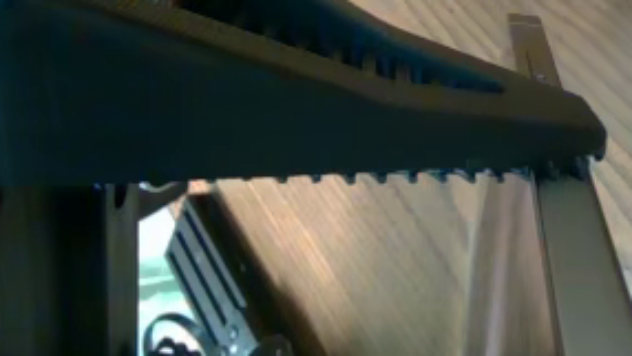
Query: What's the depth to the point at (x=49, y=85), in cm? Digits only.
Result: 6.5
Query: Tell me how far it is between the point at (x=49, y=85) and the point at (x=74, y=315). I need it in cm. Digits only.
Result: 7.2
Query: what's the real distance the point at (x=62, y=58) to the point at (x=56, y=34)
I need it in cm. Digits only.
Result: 0.2
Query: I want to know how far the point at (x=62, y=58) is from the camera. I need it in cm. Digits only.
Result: 6.4
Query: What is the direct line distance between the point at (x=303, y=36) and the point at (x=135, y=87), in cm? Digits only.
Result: 4.1
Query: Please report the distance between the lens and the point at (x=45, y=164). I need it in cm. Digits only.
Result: 6.8
